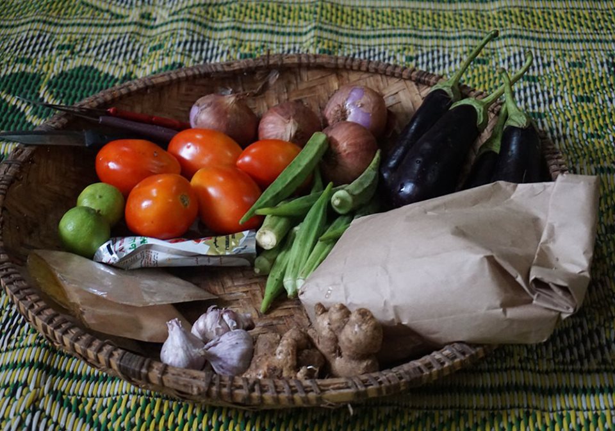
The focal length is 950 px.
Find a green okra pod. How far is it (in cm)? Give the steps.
Position in the image: (291, 175)
Endpoints: (241, 224), (327, 138)
Apparent span = √((327 - 241)² + (224 - 138)²) = 122 px
Actual span ≈ 10.8 cm
Distance from the camera = focal length · actual span / apparent span = 950 · 10.8 / 122 = 84.1 cm
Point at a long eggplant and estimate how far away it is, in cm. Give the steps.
Position in the image: (428, 115)
Endpoints: (381, 181), (494, 30)
Apparent span = √((494 - 381)² + (181 - 30)²) = 189 px
Actual span ≈ 17.1 cm
Distance from the camera = focal length · actual span / apparent span = 950 · 17.1 / 189 = 86.0 cm
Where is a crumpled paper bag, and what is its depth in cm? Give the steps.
Position in the image: (468, 263)
Endpoints: (299, 294), (594, 240)
Apparent span = √((594 - 299)² + (294 - 240)²) = 300 px
Actual span ≈ 21.9 cm
Distance from the camera = focal length · actual span / apparent span = 950 · 21.9 / 300 = 69.3 cm
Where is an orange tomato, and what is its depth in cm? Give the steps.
Position in the image: (132, 163)
Endpoints: (95, 166), (176, 159)
Apparent span = √((176 - 95)² + (166 - 159)²) = 81 px
Actual span ≈ 7.2 cm
Distance from the camera = focal length · actual span / apparent span = 950 · 7.2 / 81 = 84.4 cm
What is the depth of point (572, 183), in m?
0.708
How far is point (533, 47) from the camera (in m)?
1.093
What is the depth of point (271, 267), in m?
0.820
